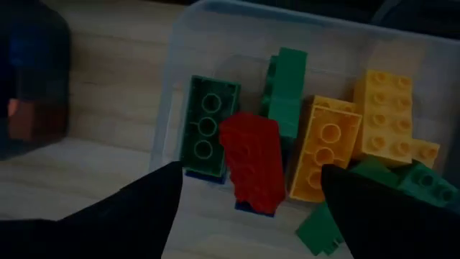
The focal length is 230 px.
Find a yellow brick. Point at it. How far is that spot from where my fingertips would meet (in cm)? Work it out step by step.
Where the fingertips would meet: at (254, 170), depth ≈ 10.9 cm
Yellow brick: at (333, 128), depth ≈ 15.5 cm
Forward = object depth - fingertip depth = 15.5 - 10.9 = 4.6 cm
Right of the fingertips ≈ 5.7 cm
Down from the fingertips ≈ -2.0 cm
Straight-line distance = √(forward² + right² + down²) = √(4.6² + 5.7² + (-2.0)²) = 7.6 cm
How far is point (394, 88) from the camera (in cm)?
16.0
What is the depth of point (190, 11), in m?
0.20
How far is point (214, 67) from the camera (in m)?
0.20
